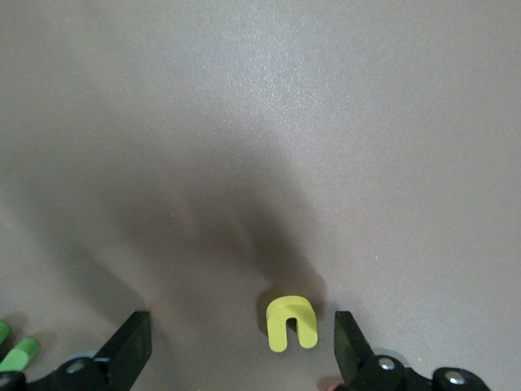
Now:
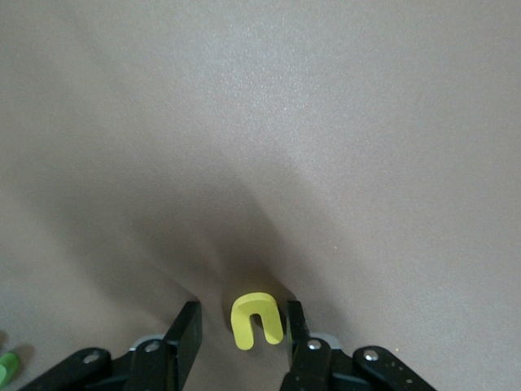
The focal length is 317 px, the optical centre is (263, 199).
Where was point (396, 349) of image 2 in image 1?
[418, 355]
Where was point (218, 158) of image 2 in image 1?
[269, 158]
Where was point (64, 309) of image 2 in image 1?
[93, 302]
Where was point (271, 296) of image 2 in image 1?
[308, 301]
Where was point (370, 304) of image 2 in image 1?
[400, 312]
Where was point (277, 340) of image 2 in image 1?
[310, 345]
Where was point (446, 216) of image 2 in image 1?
[482, 233]
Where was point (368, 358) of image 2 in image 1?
on the gripper
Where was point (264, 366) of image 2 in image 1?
[292, 367]
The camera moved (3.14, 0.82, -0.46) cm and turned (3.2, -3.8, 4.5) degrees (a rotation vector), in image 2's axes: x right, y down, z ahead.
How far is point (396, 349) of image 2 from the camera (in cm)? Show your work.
Same point in image 1: (418, 355)
Lens distortion: small
Corrected for the turn = (418, 355) rotated by (-3.2, 3.8, -4.5) degrees = (464, 370)
Parallax in x = 464 - 396 = 68 px
Pixels from centre = 464 - 263 = 201 px
Depth = (focal length × move right - pixels from centre × move ahead) / parallax = (317 × 3.14 - 201 × (-0.46)) / 68 = (995.38 - (-92.46)) / 68 = 1087.84 / 68 = 16.0 cm
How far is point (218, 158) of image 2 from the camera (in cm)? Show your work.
Same point in image 1: (269, 158)
Lens distortion: small
Corrected for the turn = (269, 158) rotated by (-3.2, 3.8, -4.5) degrees = (287, 175)
Parallax in x = 287 - 218 = 69 px
Pixels from centre = 287 - 263 = 24 px
Depth = (focal length × move right - pixels from centre × move ahead) / parallax = (317 × 3.14 - 24 × (-0.46)) / 69 = (995.38 - (-11.04)) / 69 = 1006.42 / 69 = 14.6 cm
